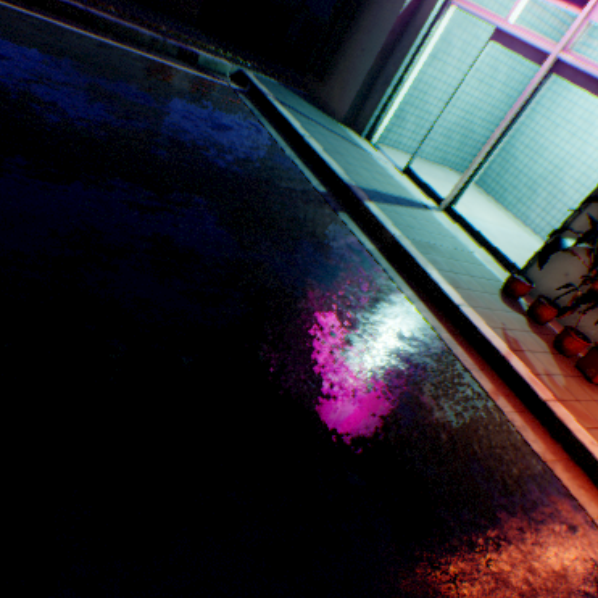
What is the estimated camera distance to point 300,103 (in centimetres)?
1050

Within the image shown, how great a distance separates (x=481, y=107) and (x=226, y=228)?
8065 millimetres

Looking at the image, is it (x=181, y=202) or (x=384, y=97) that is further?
(x=384, y=97)

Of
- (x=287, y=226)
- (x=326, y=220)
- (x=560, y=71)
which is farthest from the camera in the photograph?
(x=560, y=71)

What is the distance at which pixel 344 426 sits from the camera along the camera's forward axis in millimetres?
3729

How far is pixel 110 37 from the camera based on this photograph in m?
8.75

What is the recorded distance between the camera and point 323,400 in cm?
385

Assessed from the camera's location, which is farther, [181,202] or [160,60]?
[160,60]

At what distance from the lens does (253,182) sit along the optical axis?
21.9 ft

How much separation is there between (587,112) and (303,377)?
9188 mm

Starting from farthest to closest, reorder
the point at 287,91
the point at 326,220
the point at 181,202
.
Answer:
the point at 287,91 > the point at 326,220 > the point at 181,202

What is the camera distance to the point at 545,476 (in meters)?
4.53

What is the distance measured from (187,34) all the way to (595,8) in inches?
272

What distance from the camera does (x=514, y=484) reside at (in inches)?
166

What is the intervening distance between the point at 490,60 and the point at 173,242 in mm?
8619

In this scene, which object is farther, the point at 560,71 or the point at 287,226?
the point at 560,71

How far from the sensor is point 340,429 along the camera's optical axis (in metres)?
3.68

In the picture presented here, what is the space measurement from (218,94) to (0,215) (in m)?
6.21

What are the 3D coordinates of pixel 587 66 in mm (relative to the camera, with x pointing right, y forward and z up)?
(3586, 7588, 2891)

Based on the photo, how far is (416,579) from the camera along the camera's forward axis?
2943 mm

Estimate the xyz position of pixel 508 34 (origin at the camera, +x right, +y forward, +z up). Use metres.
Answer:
(2.96, 8.58, 3.79)

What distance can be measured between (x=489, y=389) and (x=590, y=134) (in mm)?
7194

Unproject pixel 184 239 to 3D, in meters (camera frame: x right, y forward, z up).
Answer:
(-1.08, 4.74, 0.53)
